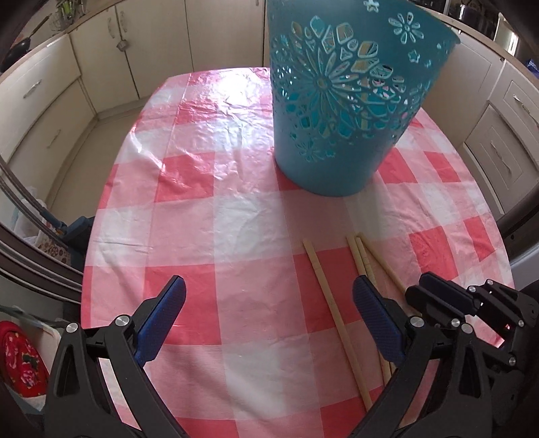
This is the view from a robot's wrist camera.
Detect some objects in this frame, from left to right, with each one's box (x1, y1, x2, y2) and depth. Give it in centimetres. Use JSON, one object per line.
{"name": "wooden chopstick", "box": [355, 236, 392, 385], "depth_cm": 10.0}
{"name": "wooden chopstick", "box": [357, 232, 407, 294], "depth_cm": 13.8}

